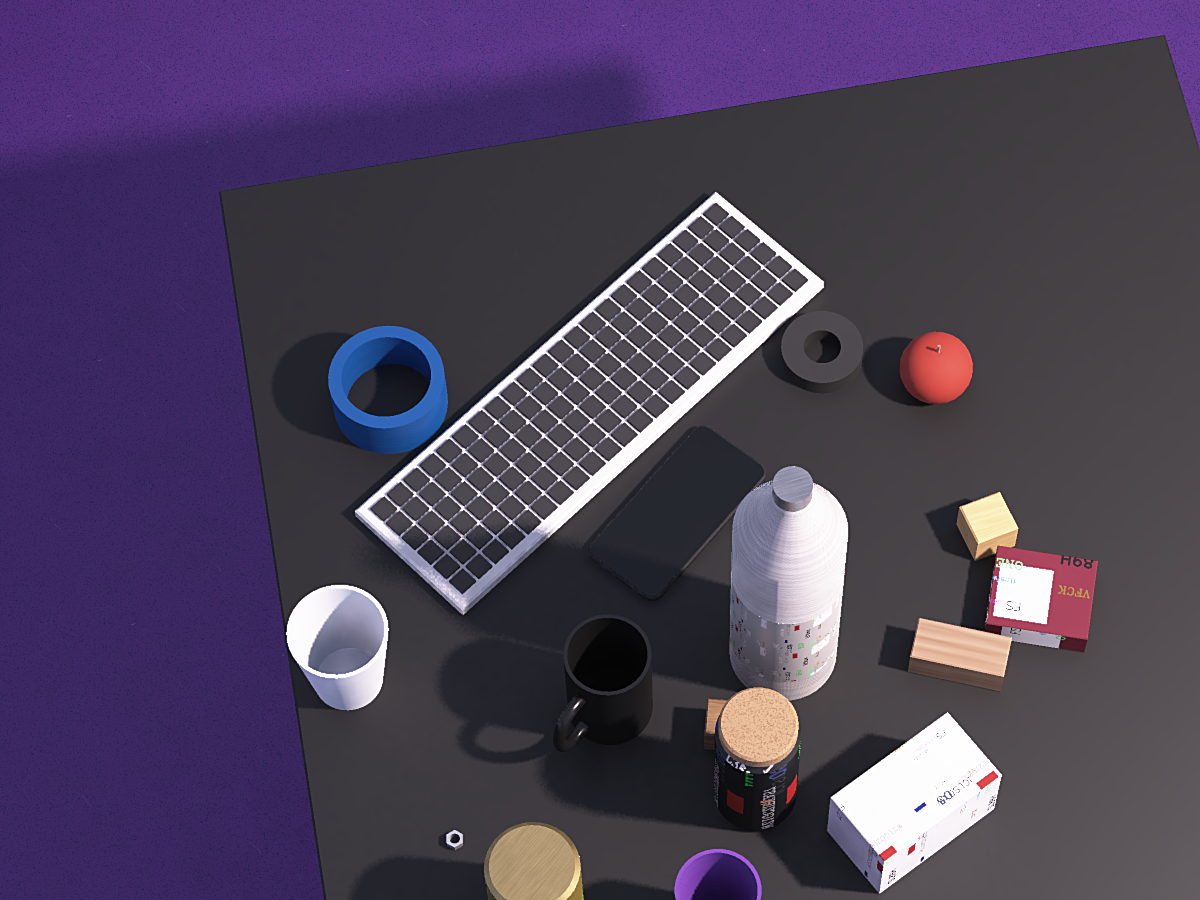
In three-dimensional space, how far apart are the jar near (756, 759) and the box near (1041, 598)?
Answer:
Somewhere around 0.33 metres.
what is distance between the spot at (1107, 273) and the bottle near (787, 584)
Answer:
Just about 0.54 metres.
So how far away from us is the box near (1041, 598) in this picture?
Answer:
The camera is 2.76 metres from the box near (1041, 598).
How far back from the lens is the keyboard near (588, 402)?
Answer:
That's 2.86 metres.
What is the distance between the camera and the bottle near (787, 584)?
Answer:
The depth is 2.55 metres.
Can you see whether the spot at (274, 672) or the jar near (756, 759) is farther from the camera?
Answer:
The spot at (274, 672) is more distant.
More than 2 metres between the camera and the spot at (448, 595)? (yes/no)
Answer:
Yes
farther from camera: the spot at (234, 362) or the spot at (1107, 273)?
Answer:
It's the spot at (234, 362).
